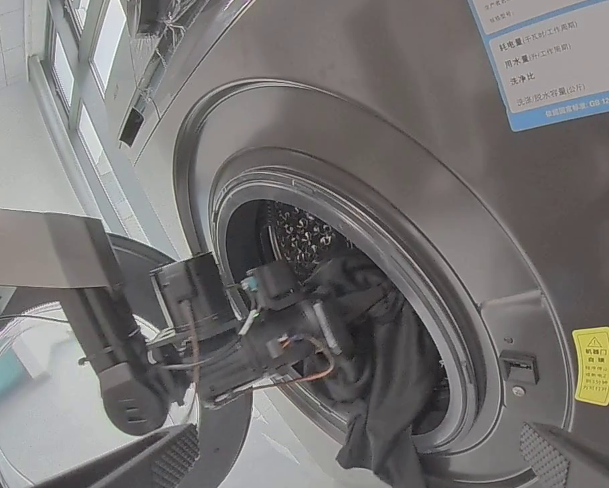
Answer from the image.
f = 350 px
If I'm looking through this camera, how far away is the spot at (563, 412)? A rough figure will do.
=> 0.15m.
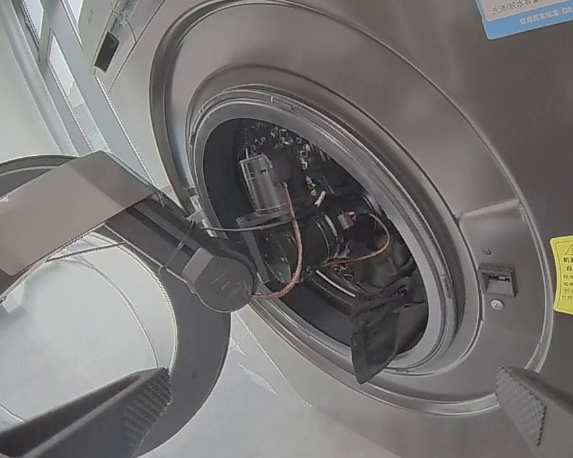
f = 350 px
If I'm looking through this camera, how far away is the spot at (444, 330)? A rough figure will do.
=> 0.25m.
